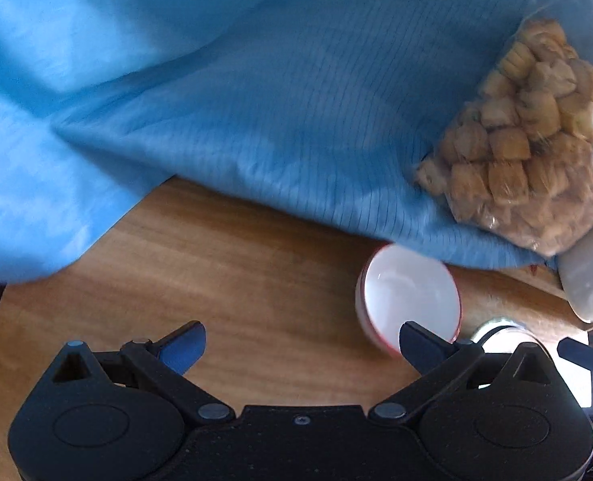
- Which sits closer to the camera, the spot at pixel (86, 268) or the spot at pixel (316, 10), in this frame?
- Looks like the spot at pixel (316, 10).
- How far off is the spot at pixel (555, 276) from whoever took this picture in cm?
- 21.2cm from the camera.
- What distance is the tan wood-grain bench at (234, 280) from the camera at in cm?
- I'd say 20.5cm.
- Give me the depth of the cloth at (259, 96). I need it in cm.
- Roughly 17.9cm from the viewpoint.
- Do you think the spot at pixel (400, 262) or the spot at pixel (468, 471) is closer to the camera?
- The spot at pixel (468, 471) is the nearer one.
